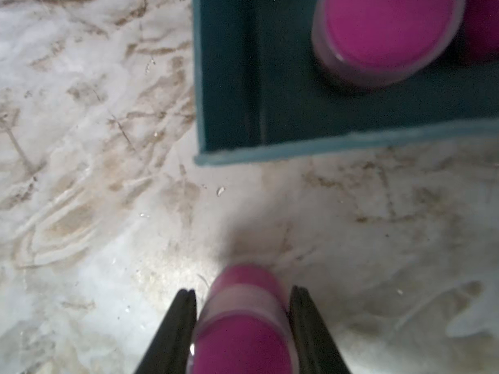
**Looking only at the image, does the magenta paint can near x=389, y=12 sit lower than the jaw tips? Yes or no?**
No.

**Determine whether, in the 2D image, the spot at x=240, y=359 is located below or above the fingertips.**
Below.

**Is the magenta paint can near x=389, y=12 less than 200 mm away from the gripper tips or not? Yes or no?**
Yes.

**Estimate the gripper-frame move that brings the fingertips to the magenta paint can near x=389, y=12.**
Right by 35 mm / up by 85 mm / forward by 11 mm.

